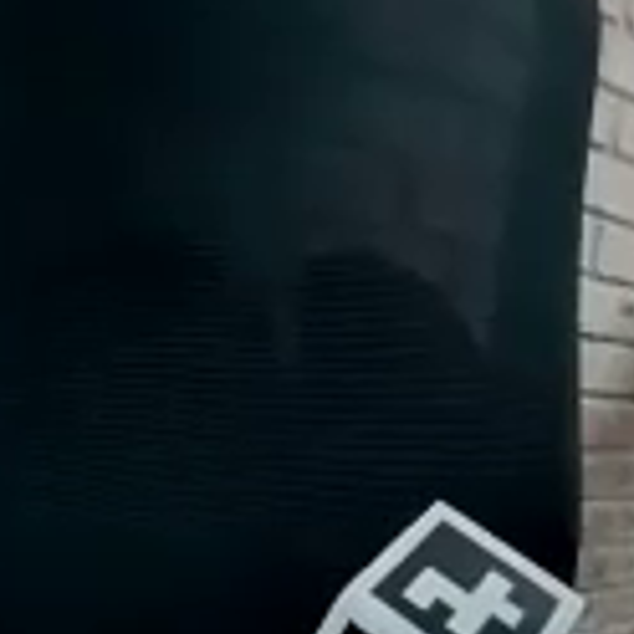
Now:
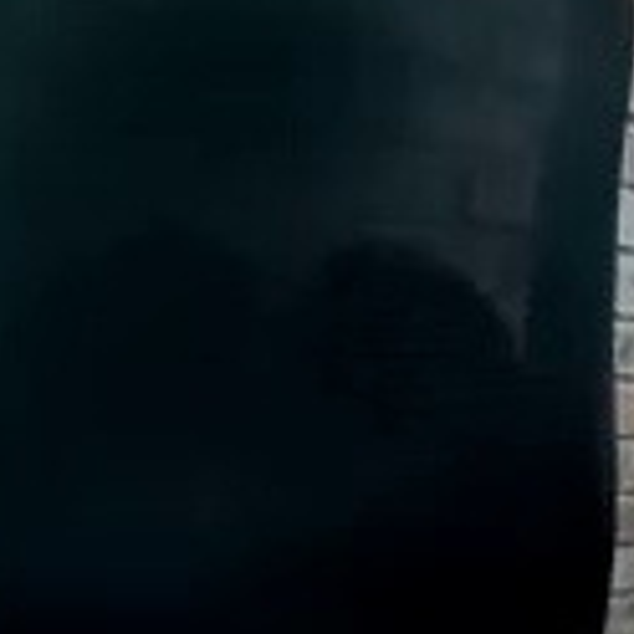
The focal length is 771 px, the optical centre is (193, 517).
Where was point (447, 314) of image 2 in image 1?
[420, 327]
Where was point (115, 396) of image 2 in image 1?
[79, 410]
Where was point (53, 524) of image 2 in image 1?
[9, 556]
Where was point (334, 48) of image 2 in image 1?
[312, 40]
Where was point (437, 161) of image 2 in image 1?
[411, 166]
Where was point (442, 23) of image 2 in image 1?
[416, 23]
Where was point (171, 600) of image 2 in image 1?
out of view
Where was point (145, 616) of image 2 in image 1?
out of view
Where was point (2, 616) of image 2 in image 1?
out of view
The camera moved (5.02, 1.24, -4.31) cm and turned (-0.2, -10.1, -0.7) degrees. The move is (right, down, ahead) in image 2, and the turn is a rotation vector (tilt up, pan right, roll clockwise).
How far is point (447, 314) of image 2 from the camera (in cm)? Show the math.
In image 1: (420, 327)
Lens distortion: too large to triangulate
Depth ≈ 42.6 cm
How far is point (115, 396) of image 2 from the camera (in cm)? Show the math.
In image 1: (79, 410)
Lens distortion: small
Corrected for the turn = (79, 410) rotated by (0.2, 10.1, 0.7) degrees = (217, 408)
Disparity in x = 217 - 115 = 102 px
Pixels from centre = 217 - 193 = 24 px
Depth = (focal length * move right - pixels from centre * move ahead) / disparity = (771 * 5.02 - 24 * (-4.31)) / 102 = (3870.42 - (-103.44)) / 102 = 3973.86 / 102 = 39.0 cm
